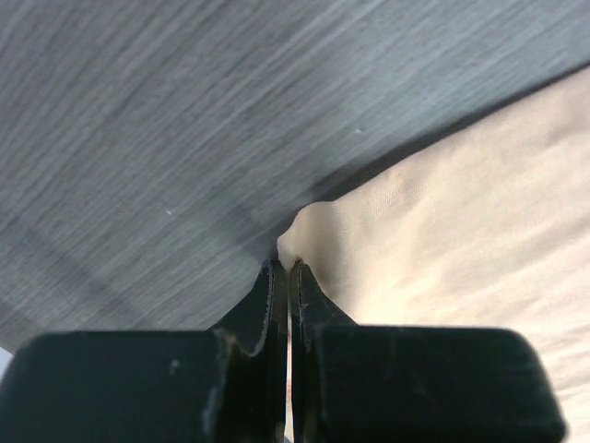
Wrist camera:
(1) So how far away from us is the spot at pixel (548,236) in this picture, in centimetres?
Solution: 14.0
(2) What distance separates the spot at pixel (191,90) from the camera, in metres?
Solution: 0.119
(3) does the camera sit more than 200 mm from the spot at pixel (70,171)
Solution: Nope
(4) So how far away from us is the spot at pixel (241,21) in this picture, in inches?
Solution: 4.3
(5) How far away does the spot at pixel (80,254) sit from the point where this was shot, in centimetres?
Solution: 15.6
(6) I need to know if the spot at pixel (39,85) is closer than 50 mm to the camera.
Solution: Nope
